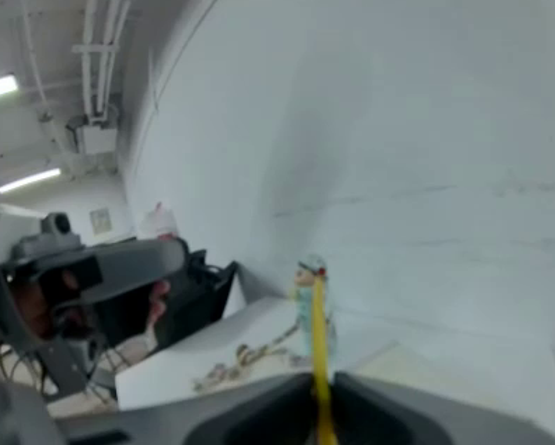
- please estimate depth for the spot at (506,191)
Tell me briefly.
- Close to 9 inches.
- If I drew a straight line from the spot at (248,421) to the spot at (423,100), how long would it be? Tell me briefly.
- Around 19 inches, point to point.
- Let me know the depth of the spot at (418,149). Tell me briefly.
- Around 13 inches.
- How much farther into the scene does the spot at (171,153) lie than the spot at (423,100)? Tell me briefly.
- Looks like 42 inches.
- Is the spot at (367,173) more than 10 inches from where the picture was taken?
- yes
